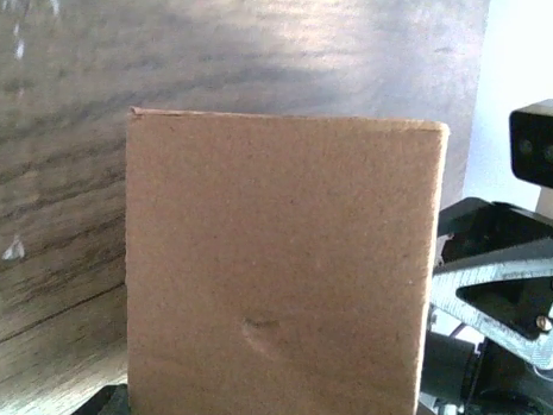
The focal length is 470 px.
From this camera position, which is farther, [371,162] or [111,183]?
[111,183]

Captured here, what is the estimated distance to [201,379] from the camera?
7.8 cm

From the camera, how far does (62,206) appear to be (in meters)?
0.12

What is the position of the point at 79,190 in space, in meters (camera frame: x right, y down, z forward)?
(-0.054, -0.005, 0.125)

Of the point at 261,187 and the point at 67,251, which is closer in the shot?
the point at 261,187

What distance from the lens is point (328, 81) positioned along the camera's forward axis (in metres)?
0.25

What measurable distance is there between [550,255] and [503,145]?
0.50m

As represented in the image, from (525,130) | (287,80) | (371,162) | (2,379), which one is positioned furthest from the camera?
(525,130)

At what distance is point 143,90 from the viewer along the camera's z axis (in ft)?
0.46

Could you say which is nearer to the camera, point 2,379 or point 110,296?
point 2,379

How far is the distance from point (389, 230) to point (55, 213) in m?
0.09

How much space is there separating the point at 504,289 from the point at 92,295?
0.689 ft

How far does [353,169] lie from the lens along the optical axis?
0.07m

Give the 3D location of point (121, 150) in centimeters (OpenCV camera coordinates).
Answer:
(-4.6, -1.7, 13.6)

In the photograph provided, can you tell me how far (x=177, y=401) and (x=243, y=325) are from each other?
19 mm

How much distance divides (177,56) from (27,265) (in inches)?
3.14

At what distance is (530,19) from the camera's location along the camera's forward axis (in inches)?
24.60

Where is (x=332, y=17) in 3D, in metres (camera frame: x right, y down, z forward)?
(0.028, -0.095, 0.242)

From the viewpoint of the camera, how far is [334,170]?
0.07 m

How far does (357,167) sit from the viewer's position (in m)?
0.07

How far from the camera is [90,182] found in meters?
0.13

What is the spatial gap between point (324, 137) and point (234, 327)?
0.03 metres

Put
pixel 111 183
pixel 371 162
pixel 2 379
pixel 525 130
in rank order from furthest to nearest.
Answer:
pixel 525 130 > pixel 111 183 > pixel 2 379 > pixel 371 162
